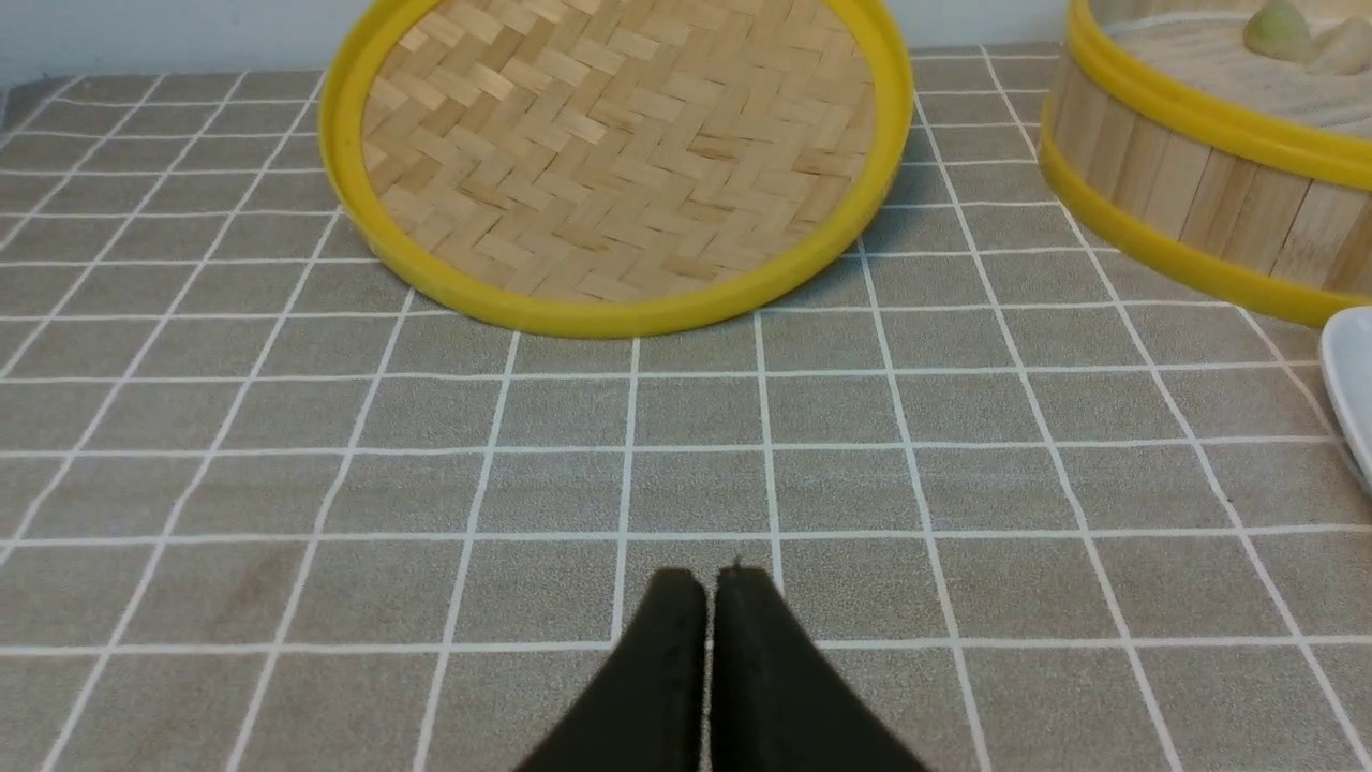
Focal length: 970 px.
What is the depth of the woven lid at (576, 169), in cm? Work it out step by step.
Physical size ≈ 23.6 cm
Edges: (327, 169), (896, 169)
Apparent size = 896 - 327 = 569 px
Depth = focal length × physical size / apparent size = 970 × 23.6 / 569 = 40.2 cm
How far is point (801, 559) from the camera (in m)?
0.290
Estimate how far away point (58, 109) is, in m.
0.522
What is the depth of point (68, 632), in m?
0.272
